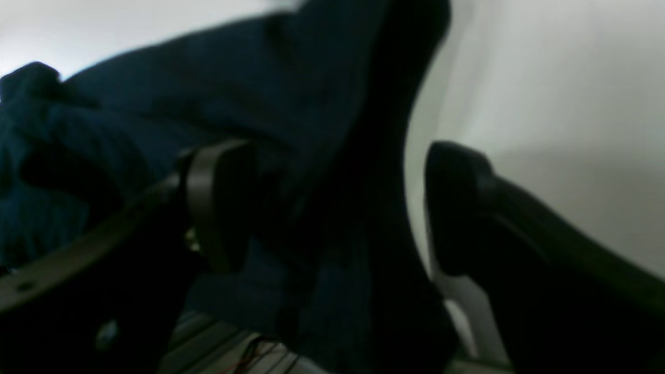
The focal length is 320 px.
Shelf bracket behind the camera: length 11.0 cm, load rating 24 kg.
[request] Quick check: how far is the cloth at (290, 119) from the point at (44, 117)? (Unit: inches)
[reply] 6.7 in
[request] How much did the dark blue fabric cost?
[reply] The photo doesn't show what the fabric cost, so I can't tell.
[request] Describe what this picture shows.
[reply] A close-up view shows a dark navy cloth, bunched up and creased, lying against a pale surface. Two dark gripper fingers reach in from the lower left and lower right. Some thin wires or strands, partly reddish, are visible near the bottom.
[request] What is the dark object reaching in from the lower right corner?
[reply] A gripper finger
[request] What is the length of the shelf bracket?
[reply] The shelf bracket is 11.0 cm long.
